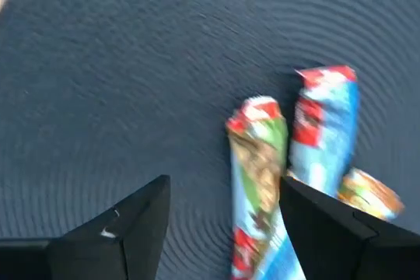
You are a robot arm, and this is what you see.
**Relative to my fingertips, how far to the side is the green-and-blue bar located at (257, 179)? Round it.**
right 2 cm

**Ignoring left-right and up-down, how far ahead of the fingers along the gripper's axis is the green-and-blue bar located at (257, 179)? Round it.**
3 cm

